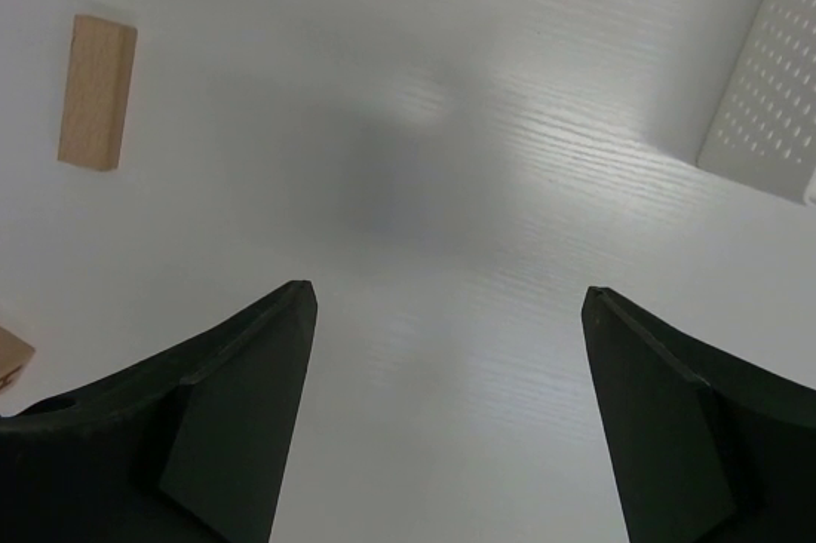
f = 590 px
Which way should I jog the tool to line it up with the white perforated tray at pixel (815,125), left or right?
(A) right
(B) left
(A) right
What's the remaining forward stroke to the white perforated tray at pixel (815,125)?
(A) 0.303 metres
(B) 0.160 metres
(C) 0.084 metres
(C) 0.084 metres
